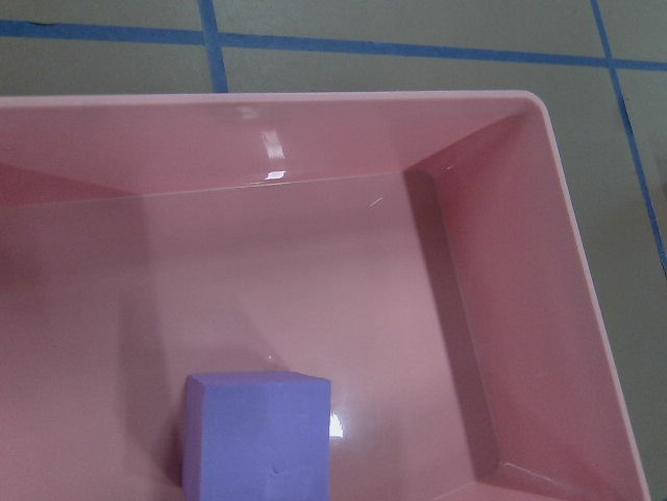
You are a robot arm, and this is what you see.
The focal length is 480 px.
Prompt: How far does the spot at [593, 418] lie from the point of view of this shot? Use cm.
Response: 27.6 centimeters

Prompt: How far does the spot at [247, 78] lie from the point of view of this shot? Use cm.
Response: 32.1 centimeters

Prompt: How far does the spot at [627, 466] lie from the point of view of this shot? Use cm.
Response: 26.3 centimeters

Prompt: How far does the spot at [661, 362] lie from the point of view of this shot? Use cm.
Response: 43.6 centimeters

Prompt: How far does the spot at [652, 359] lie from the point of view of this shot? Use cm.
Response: 43.2 centimeters

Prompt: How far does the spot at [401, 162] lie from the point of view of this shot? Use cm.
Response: 33.5 centimeters

